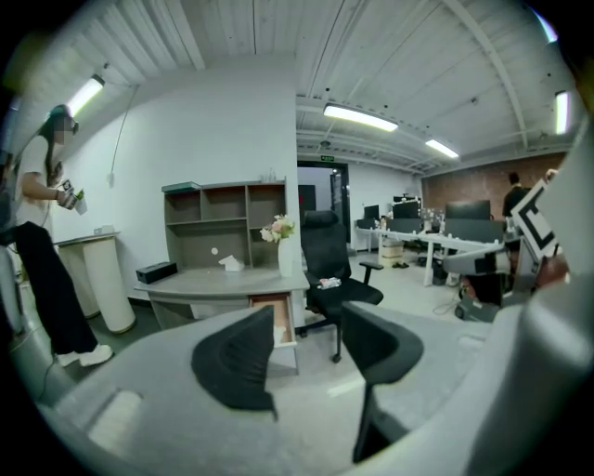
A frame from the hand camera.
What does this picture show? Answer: It is a wide, fisheye view of an office with desks, monitors, a swivel chair and a couple of people, with a gripper's dark fingers in the foreground.
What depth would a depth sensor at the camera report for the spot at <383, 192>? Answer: About 3.75 meters
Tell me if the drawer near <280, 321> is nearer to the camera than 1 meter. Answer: Yes
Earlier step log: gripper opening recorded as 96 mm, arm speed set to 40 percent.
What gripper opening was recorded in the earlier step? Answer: The recorded gripper opening was 96 mm.
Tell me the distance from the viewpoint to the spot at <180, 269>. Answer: About 0.83 meters
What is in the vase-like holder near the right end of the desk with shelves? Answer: It holds a bunch of flowers.
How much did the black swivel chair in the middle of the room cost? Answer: The photo can't tell us what the chair cost.
